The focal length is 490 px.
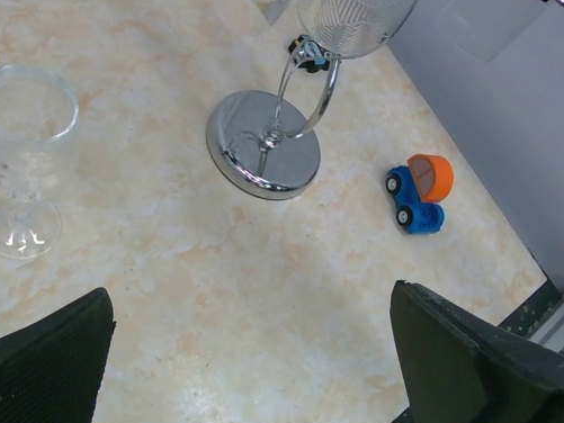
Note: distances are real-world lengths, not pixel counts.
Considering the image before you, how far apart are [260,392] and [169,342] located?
0.101 meters

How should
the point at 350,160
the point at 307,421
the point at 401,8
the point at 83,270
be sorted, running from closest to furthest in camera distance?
the point at 401,8, the point at 83,270, the point at 307,421, the point at 350,160

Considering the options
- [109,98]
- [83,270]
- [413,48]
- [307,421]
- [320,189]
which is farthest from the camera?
[413,48]

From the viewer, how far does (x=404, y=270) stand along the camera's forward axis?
62.2 centimetres

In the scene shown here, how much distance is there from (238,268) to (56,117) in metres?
0.259

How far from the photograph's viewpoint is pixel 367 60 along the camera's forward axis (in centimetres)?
79.0

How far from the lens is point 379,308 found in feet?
1.889

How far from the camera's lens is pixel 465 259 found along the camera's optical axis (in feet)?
2.253

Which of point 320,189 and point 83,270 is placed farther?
point 320,189

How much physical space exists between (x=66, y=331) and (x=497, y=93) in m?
0.817

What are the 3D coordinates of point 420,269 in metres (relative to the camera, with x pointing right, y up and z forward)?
(0.179, -0.076, 0.638)

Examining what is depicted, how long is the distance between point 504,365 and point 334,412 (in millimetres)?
442

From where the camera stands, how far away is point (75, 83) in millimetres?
518

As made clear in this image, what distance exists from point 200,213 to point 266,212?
0.080 meters

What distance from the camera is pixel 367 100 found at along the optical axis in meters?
0.742

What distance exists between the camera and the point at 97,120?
20.12 inches

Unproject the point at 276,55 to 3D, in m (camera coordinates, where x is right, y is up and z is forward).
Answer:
(-0.009, 0.218, 0.691)

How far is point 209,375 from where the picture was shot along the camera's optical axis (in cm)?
44.5

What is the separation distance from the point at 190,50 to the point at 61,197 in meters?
0.269

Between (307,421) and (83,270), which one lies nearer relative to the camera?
(83,270)

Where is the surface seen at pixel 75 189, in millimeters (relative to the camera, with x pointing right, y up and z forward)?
(-201, 21, 465)

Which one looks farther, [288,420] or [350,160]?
[350,160]

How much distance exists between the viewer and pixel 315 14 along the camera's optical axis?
334 millimetres
